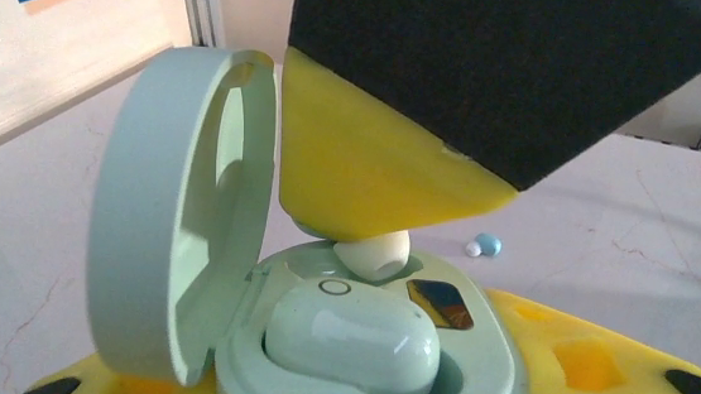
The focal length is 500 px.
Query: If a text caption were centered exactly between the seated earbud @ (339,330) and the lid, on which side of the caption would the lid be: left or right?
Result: left
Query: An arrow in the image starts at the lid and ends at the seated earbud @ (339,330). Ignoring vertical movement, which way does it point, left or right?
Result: right
